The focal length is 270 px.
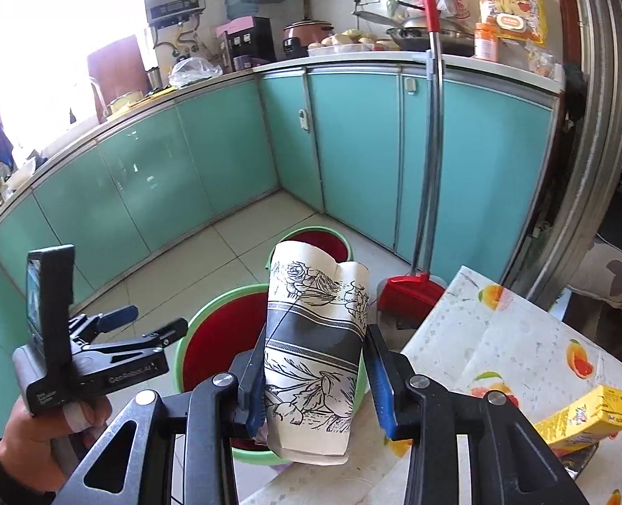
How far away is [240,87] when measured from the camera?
3.573 ft

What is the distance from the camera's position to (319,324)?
0.316ft

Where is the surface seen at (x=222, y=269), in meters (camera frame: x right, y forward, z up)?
(-0.392, 1.130, -0.074)

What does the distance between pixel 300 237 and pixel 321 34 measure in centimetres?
101.0

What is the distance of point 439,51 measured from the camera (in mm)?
352

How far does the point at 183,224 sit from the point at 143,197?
27.6 cm

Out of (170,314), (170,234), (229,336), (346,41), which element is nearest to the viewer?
(229,336)

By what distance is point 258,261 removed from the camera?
3.736ft

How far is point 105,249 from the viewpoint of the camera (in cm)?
103.6

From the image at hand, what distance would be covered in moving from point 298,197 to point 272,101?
0.547 meters

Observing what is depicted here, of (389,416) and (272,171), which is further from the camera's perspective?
(272,171)

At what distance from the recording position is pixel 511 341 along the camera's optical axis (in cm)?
27.1

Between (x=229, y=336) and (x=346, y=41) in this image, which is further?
(x=346, y=41)

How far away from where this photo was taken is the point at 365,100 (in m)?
0.719

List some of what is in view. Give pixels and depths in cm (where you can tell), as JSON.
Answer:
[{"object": "fruit-patterned tablecloth", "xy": [510, 341], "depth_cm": 27.2}, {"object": "yellow carton", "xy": [583, 414]}]

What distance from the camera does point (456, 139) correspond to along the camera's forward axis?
0.553m

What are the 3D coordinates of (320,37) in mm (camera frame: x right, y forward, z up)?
(36, 960, 1034)

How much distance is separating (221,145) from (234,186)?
248 mm
